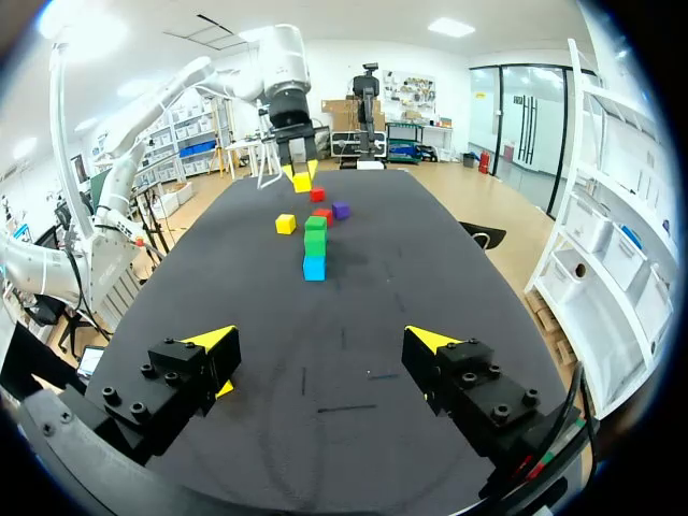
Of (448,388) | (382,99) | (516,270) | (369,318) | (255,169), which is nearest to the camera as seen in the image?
(448,388)

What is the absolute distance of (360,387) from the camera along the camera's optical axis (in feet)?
0.676

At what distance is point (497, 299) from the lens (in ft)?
0.927

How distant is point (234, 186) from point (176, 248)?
39.1 cm

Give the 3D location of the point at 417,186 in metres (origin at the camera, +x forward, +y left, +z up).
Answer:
(0.681, -0.288, 0.206)

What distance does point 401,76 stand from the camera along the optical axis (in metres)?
3.392

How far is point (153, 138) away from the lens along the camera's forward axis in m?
3.461

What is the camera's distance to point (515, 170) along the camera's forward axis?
291.8cm

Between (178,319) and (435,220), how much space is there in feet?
1.808

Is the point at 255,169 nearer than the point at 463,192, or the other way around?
the point at 463,192

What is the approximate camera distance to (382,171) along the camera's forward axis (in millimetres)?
816

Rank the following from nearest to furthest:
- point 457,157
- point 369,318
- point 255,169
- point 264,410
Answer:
point 264,410, point 369,318, point 255,169, point 457,157

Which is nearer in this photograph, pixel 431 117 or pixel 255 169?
pixel 255 169

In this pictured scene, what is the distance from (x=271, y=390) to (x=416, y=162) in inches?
174.10

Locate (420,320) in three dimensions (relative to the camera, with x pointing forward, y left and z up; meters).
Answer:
(0.273, -0.121, -0.094)

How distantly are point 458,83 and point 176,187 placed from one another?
5788 millimetres

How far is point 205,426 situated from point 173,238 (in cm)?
239.0

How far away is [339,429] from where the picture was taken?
168 mm

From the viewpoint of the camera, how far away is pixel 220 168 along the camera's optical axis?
379.0 cm

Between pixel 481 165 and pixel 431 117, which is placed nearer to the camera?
pixel 481 165

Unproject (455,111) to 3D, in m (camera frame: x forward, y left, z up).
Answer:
(3.694, -2.743, 3.016)

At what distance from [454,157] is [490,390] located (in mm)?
5321

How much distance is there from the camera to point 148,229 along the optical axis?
1.345 metres
